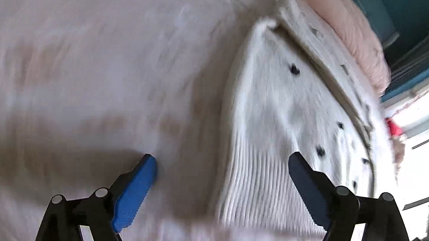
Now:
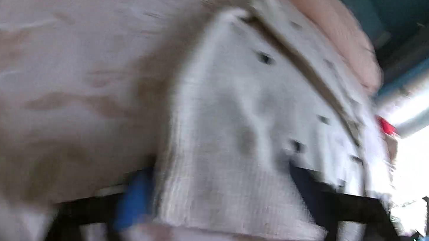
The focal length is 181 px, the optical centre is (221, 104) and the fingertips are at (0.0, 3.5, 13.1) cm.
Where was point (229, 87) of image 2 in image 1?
[268, 99]
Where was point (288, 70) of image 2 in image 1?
[311, 79]
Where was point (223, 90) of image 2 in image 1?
[264, 102]
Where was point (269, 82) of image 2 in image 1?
[298, 92]
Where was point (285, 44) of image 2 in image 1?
[308, 52]
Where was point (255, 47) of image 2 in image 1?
[284, 57]
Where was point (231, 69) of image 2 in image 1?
[268, 82]
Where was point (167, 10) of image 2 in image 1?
[206, 21]
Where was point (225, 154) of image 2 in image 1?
[271, 160]
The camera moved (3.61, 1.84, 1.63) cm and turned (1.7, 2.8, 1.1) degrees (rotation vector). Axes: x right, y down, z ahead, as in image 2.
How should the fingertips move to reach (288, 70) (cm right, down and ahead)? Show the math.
Match in image 1: (311, 79)
Lens distortion: significant, but it mostly cancels in the depth
Without the rotation = (311, 79) rotated by (-1.7, -2.8, -1.1) degrees = (299, 83)
Shift in y = 83 − 70 = 13 px
Pixels from centre = 83 − 104 = -21 px
Depth = (focal length × move down − pixels from centre × move ahead) ÷ shift = (181 × 1.84 − (-21) × 1.63) ÷ 13 = (333.04 − (-34.23)) ÷ 13 = 367.27 ÷ 13 = 28.3 cm
Right of the camera ≈ 11.1 cm
Down from the camera ≈ -5.5 cm
From the fingertips = (right, down, depth) − fingertips = (11.1, -5.5, 28.3) − (0.0, 3.5, 13.1) = (11.1, -9.0, 15.2) cm
Between the fingers? no
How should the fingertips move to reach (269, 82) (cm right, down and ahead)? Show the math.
Match in image 1: (298, 92)
Lens distortion: too large to triangulate
Estimated depth ≈ 22.5 cm
Right of the camera ≈ 6.2 cm
Down from the camera ≈ -2.7 cm
From the fingertips = (right, down, depth) − fingertips = (6.2, -2.7, 22.5) − (0.0, 3.5, 13.1) = (6.2, -6.2, 9.4) cm
Between the fingers? no
